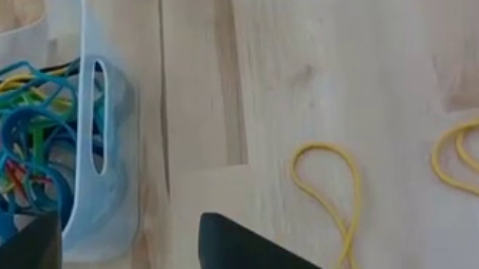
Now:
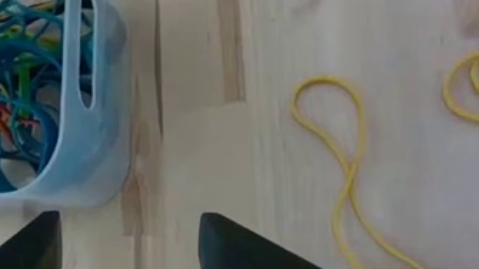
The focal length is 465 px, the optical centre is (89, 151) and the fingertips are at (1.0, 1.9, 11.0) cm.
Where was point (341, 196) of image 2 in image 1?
[339, 258]
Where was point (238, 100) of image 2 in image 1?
[240, 163]
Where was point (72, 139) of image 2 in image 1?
[85, 197]
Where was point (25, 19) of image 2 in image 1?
[39, 83]
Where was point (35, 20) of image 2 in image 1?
[47, 84]
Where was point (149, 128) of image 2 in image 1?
[157, 188]
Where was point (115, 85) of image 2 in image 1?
[124, 146]
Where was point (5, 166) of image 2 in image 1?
[18, 221]
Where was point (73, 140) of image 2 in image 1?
[86, 198]
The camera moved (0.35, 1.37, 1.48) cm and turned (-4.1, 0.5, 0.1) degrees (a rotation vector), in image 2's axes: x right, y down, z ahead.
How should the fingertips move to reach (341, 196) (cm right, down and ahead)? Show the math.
In image 1: (339, 258)
Lens distortion: small
With the camera's turn undone = (339, 258) rotated by (4.1, -0.5, -0.1) degrees = (331, 223)
Disparity in y = 223 - 196 = 27 px
Pixels from centre = 223 - 151 = 72 px
Depth = (focal length * move down - pixels from centre * move ahead) / disparity = (465 * 1.37 - 72 * 1.48) / 27 = (637.05 - 106.56) / 27 = 530.49 / 27 = 19.6 cm
Right of the camera = (x - centre x) * depth / focal length = (341 - 89) * 19.6 / 465 = 10.6 cm
Down from the camera = (y - centre y) * depth / focal length = (196 - 151) * 19.6 / 465 = 1.9 cm
Offset = (right, down, depth) - fingertips = (10.6, 1.9, 19.6) - (1.0, 1.9, 11.0) = (9.6, 0.0, 8.6) cm
Between the fingers? no
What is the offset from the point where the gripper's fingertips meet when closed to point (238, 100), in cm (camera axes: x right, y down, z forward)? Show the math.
In image 1: (240, 163)
Lens distortion: small
With the camera's turn undone = (240, 163) rotated by (4.1, -0.5, -0.1) degrees = (236, 129)
Disparity in y = 129 - 100 = 29 px
Pixels from centre = 129 - 151 = -22 px
Depth = (focal length * move down - pixels from centre * move ahead) / disparity = (465 * 1.37 - (-22) * 1.48) / 29 = (637.05 - (-32.56)) / 29 = 669.61 / 29 = 23.1 cm
Right of the camera = (x - centre x) * depth / focal length = (238 - 89) * 23.1 / 465 = 7.4 cm
Down from the camera = (y - centre y) * depth / focal length = (100 - 151) * 23.1 / 465 = -2.5 cm
Offset = (right, down, depth) - fingertips = (7.4, -2.5, 23.1) - (1.0, 1.9, 11.0) = (6.4, -4.4, 12.1) cm
Between the fingers? no
